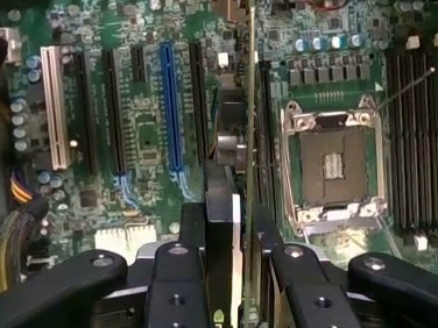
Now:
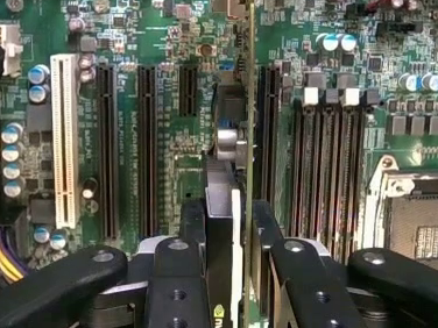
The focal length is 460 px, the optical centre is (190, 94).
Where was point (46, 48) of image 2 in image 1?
[37, 44]
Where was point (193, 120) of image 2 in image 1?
[145, 86]
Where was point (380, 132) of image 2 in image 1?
[284, 84]
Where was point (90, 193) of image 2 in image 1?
[75, 143]
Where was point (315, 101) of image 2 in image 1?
[226, 62]
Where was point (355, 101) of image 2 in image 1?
[256, 60]
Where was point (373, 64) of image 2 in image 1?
[272, 35]
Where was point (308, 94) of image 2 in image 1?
[221, 58]
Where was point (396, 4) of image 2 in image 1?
out of view
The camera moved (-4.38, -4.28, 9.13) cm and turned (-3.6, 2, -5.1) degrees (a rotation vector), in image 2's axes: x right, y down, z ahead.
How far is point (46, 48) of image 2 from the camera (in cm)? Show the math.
Same point in image 1: (37, 44)
Lens distortion: small
With the camera's turn undone = (37, 44) rotated by (3.6, -2, 5.1) degrees = (24, -1)
Disparity in y = -1 − 48 = -49 px
Pixels from centre = -1 − 94 = -95 px
Depth = (focal length × move down − pixels from centre × move ahead) / disparity = (460 × (-4.28) − (-95) × 9.13) / (-49) = (-1968.8 − (-867.35)) / (-49) = -1101.45 / (-49) = 22.5 cm
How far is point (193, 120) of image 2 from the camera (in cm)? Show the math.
Same point in image 1: (145, 86)
Lens distortion: small
With the camera's turn undone = (145, 86) rotated by (3.6, -2, 5.1) degrees = (131, 52)
Disparity in y = 52 − 120 = -68 px
Pixels from centre = 52 − 94 = -42 px
Depth = (focal length × move down − pixels from centre × move ahead) / disparity = (460 × (-4.28) − (-42) × 9.13) / (-68) = (-1968.8 − (-383.46)) / (-68) = -1585.34 / (-68) = 23.3 cm
